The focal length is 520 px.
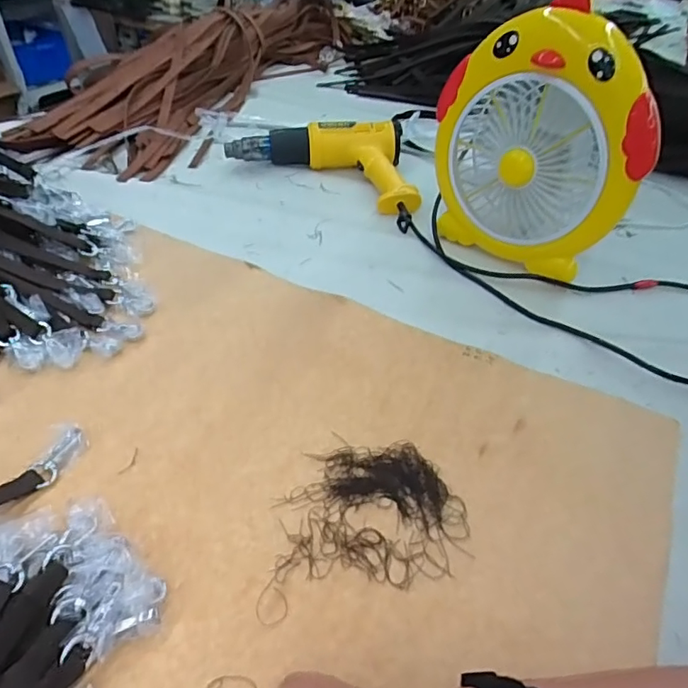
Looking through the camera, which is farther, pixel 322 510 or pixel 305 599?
pixel 322 510

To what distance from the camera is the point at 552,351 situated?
54.9cm

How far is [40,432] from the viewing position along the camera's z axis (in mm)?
467

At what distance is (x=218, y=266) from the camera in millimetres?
649

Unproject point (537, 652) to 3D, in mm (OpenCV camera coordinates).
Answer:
(127, 202, 336)

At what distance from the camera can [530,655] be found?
1.097 feet

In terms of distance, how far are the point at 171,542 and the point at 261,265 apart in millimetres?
372

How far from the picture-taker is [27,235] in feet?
2.002

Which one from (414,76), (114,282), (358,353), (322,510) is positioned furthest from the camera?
(414,76)

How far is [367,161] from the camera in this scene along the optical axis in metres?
0.800

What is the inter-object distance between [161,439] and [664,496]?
0.431m

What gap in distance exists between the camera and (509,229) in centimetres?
63.9

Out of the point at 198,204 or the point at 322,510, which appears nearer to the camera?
the point at 322,510

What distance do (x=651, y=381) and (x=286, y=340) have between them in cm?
37.2

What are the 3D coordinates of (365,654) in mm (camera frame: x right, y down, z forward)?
(14, 203, 338)

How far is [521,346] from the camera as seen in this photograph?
55.9 centimetres

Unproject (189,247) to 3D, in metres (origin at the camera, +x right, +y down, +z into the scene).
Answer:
(-0.201, -0.125, 0.679)

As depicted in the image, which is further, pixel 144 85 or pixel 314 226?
pixel 144 85

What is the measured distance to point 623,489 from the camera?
427mm

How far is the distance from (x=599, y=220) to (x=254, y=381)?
412 mm

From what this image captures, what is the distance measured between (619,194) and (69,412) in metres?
0.587

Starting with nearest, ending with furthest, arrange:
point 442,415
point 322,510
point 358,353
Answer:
1. point 322,510
2. point 442,415
3. point 358,353

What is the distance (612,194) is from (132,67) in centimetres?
87.1
